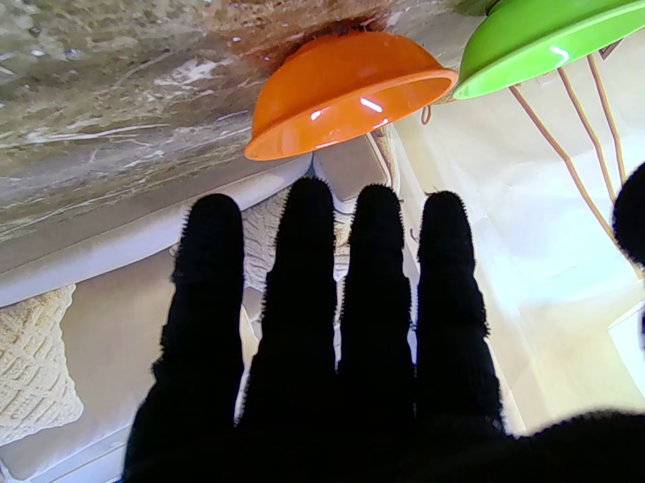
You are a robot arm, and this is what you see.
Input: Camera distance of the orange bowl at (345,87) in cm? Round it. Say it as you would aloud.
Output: Eighteen centimetres.
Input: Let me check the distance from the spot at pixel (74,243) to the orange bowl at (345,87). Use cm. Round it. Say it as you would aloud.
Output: Forty-eight centimetres.
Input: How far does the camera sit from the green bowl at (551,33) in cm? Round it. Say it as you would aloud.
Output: Twenty centimetres.
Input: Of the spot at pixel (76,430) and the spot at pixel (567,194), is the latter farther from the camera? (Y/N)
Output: Y.
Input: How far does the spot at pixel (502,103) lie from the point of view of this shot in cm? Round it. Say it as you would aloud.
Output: Sixty-two centimetres.
